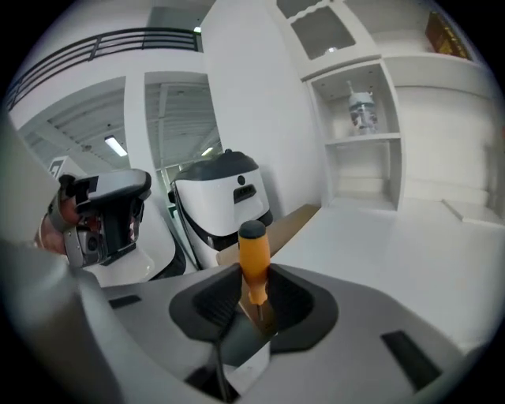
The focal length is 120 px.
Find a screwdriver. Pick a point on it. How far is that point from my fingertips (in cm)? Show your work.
Where the fingertips would meet: at (246, 260), depth: about 10.7 cm
Screwdriver: at (254, 259), depth: about 9.7 cm
Ahead = object depth - fingertip depth = 9.7 - 10.7 = -1.0 cm
Right of the fingertips: about 0.7 cm
Down from the fingertips: about -0.5 cm
Distance = sqrt(ahead^2 + right^2 + down^2) = sqrt((-1.0)^2 + 0.7^2 + (-0.5)^2) = 1.3 cm
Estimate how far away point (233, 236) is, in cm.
62.4
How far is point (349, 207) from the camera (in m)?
0.389
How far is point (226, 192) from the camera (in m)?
0.587
